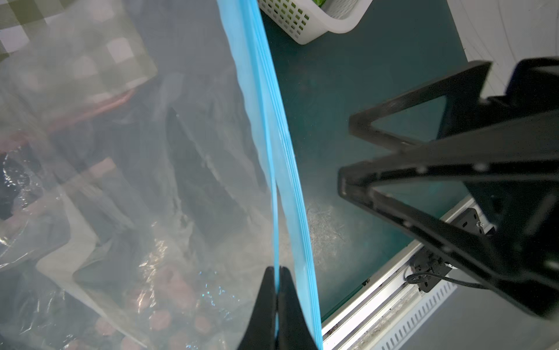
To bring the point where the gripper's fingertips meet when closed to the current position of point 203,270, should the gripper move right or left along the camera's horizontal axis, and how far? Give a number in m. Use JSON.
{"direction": "left", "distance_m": 0.102}

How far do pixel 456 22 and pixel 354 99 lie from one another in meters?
0.331

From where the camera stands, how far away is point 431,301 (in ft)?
1.287

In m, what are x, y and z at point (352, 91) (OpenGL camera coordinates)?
(0.135, 0.129, -0.348)

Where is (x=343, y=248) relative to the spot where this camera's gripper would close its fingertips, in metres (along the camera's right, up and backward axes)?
(0.117, -0.078, -0.245)

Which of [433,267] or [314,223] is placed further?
[433,267]

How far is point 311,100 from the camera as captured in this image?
1.067ft

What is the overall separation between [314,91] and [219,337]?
0.379 meters

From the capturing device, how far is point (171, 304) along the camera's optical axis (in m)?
0.260

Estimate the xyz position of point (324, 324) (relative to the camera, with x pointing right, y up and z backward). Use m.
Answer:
(0.081, -0.245, -0.329)

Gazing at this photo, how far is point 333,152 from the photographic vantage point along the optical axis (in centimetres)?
33.6

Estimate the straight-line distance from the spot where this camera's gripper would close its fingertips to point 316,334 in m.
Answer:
0.047

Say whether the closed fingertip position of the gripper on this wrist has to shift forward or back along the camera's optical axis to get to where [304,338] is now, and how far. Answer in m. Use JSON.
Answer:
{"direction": "back", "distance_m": 0.037}

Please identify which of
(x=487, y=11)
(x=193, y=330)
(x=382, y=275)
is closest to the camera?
(x=193, y=330)

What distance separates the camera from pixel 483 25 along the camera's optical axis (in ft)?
1.420

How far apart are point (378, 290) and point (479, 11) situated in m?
0.596

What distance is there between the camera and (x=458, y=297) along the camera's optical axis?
412 millimetres

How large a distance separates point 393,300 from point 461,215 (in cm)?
21.9

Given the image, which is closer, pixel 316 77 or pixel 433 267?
pixel 316 77

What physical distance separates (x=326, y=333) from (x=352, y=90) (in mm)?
394

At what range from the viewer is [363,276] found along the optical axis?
1.153 ft

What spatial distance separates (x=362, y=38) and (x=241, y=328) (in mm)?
492

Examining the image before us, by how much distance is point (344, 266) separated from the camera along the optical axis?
13.39 inches

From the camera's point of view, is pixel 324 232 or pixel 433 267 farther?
pixel 433 267

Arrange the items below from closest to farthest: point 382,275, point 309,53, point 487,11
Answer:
point 309,53 < point 382,275 < point 487,11

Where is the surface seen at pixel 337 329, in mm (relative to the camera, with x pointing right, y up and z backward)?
(105, -257, -335)

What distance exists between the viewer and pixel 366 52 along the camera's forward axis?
0.357 metres
